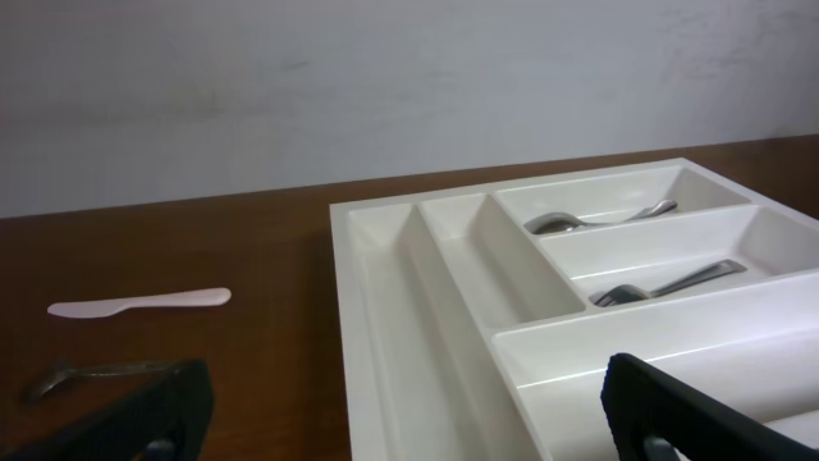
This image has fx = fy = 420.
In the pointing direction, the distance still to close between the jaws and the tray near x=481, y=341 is 5 inches.
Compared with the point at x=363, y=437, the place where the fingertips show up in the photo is higher.
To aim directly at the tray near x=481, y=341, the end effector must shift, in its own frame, down.
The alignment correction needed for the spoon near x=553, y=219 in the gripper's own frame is 6 inches to the right and 5 inches down.
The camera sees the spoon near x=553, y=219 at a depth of 18 inches.
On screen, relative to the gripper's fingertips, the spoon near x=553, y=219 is higher.
